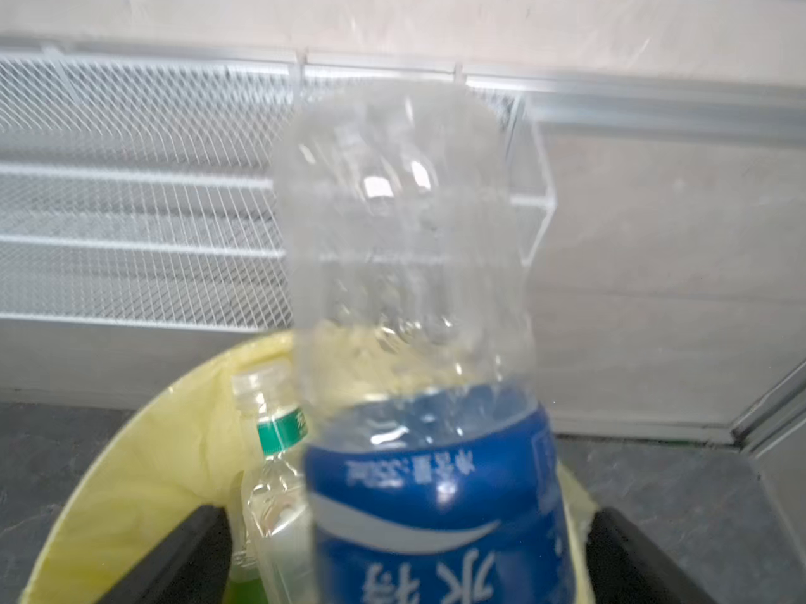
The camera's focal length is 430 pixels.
Q1. Turning the photo upside down by spinning it 180 degrees, on which side would the yellow bag at [171, 465] appear, right or left? Format: JSON
A1. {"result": "right"}

Q2. If the gripper's shell got scuffed by the green label at [280, 431], which side, left or right in the camera's view, would the scuff least likely be on? Format: JSON
A2. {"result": "right"}

